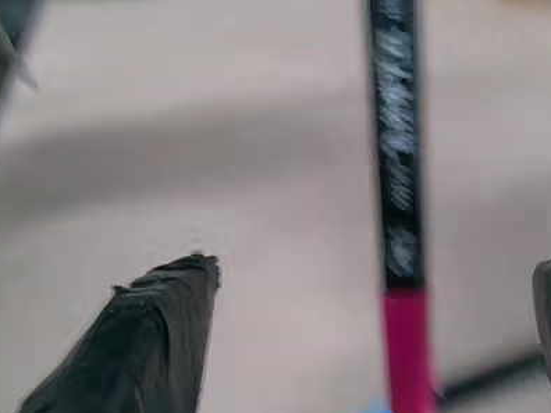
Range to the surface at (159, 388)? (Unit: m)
about 0.068 meters
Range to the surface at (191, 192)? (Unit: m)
about 0.274 meters
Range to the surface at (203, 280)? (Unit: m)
about 0.095 meters
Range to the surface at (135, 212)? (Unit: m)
about 0.273 meters
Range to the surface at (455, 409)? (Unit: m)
about 0.168 meters
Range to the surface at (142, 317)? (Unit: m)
about 0.071 meters
